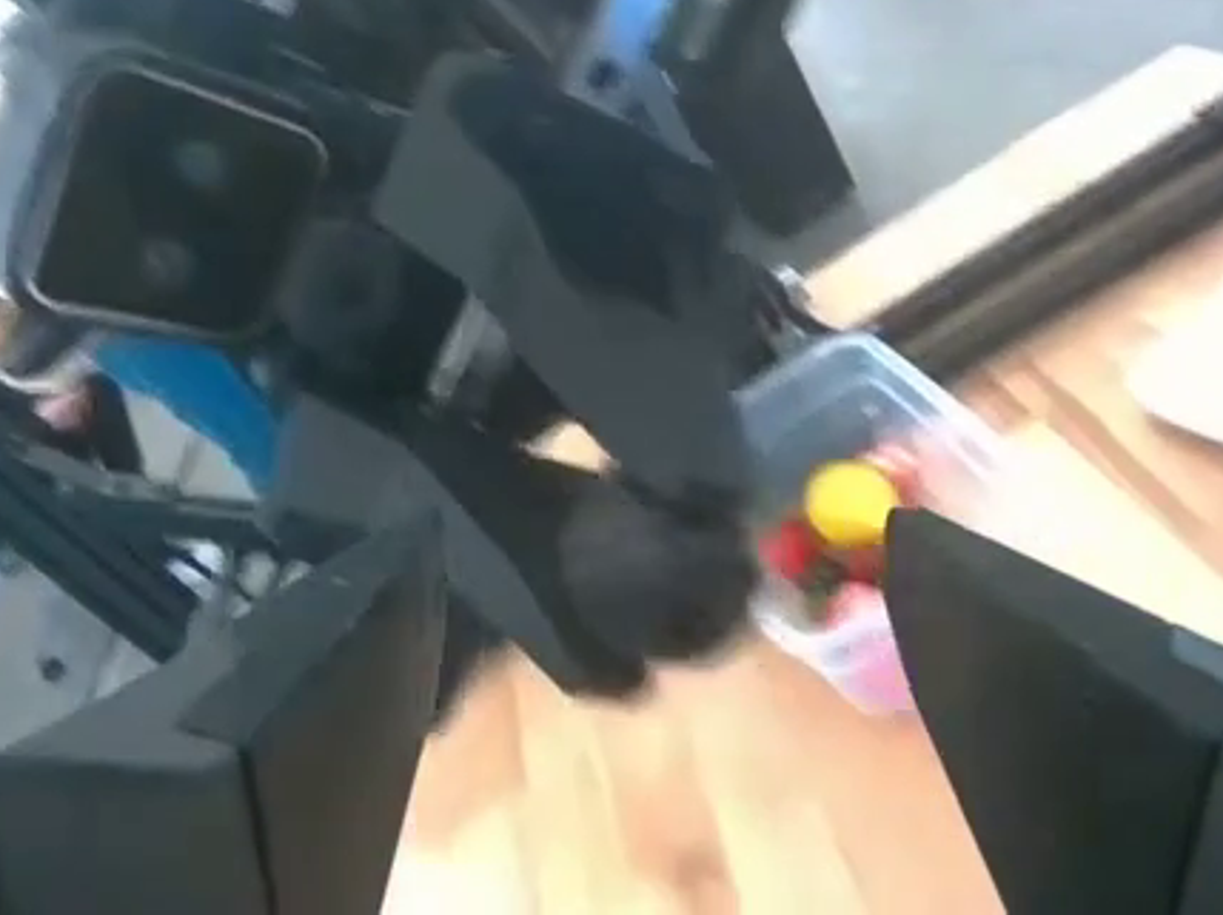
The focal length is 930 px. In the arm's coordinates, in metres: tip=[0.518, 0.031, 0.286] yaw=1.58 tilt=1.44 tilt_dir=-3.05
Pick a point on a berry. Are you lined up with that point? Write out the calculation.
Berry: pixel (642, 574)
Going straight down, the gripper lands at: (690, 555)
Error right in the image ≈ -0.006 m
Error up in the image ≈ 0.001 m
Image right, in the arm's axes = (cos(yaw), sin(yaw)) = (cos(1.58), sin(1.58)) = (-0.009, 1.000)
Image up, in the arm's axes = (-sin(yaw), cos(yaw)) = (-1.000, -0.009)
Move = error right · image right + error up · image up = -0.006 · (-0.009, 1.000) + 0.001 · (-1.000, -0.009) = (-0.001, -0.006) m
Goal = tip + move = (0.518, 0.031) + (-0.001, -0.006) = (0.517, 0.025) m
Length of the move = √((-0.001)² + (-0.006)²) = 0.006 m
Lined up (within 0.02 m)? 0.006 < 0.02, so yes
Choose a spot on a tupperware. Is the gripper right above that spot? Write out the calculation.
Tupperware: pixel (856, 431)
Going straight down, the gripper lands at: (690, 555)
Error right in the image ≈ 0.003 m
Error up in the image ≈ 0.360 m
Image right, in the arm's axes = (cos(yaw), sin(yaw)) = (cos(1.58), sin(1.58)) = (-0.009, 1.000)
Image up, in the arm's axes = (-sin(yaw), cos(yaw)) = (-1.000, -0.009)
Move = error right · image right + error up · image up = 0.003 · (-0.009, 1.000) + 0.360 · (-1.000, -0.009) = (-0.360, 0.000) m
Goal = tip + move = (0.518, 0.031) + (-0.360, 0.000) = (0.158, 0.031) m
Length of the move = √((-0.360)² + 0.000²) = 0.360 m
Lined up (within 0.02 m)? 0.360 ≥ 0.02, so no
